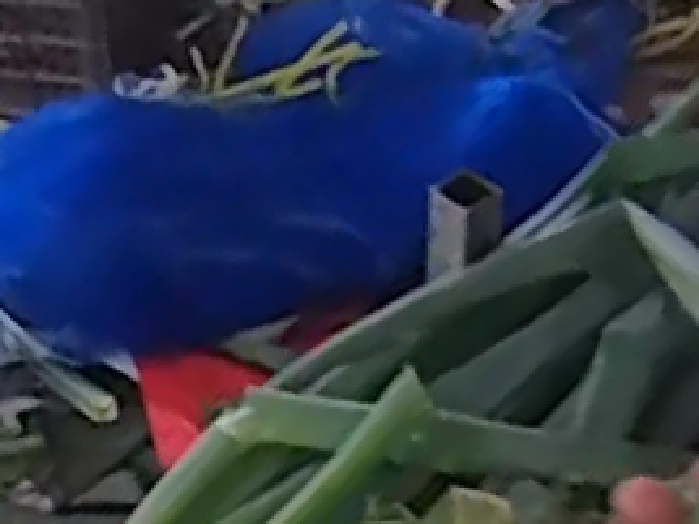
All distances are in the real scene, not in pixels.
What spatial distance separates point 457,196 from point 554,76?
3.132 ft

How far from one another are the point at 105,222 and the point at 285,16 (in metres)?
0.541

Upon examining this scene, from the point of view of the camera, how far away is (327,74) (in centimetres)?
156.2

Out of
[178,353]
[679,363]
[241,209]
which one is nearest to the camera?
[679,363]

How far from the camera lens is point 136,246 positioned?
137.2 centimetres

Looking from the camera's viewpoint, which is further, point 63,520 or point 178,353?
point 178,353

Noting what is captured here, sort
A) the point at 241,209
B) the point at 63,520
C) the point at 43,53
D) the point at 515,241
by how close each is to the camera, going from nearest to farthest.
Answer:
the point at 515,241, the point at 63,520, the point at 241,209, the point at 43,53

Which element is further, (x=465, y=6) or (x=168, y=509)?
(x=465, y=6)

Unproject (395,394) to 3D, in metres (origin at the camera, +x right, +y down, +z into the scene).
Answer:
(0.018, 0.053, 0.606)

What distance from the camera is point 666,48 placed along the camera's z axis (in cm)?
198.9

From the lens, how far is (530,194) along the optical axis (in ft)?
5.081

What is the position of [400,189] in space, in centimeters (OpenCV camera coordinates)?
(5.2, -7.6, 155.3)

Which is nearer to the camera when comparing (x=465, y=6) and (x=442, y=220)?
(x=442, y=220)

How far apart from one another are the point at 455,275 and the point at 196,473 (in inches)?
6.53

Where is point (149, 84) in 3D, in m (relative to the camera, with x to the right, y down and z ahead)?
(-0.205, -0.182, 1.510)

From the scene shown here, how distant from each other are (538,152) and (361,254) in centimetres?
20.9

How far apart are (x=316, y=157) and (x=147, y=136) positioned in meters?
0.190

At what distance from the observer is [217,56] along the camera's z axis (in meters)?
1.688

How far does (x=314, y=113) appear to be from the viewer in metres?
1.550

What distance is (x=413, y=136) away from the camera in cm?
158.0

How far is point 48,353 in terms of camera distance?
1.240m

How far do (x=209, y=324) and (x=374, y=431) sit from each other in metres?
0.808

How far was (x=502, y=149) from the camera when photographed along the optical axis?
5.075 feet
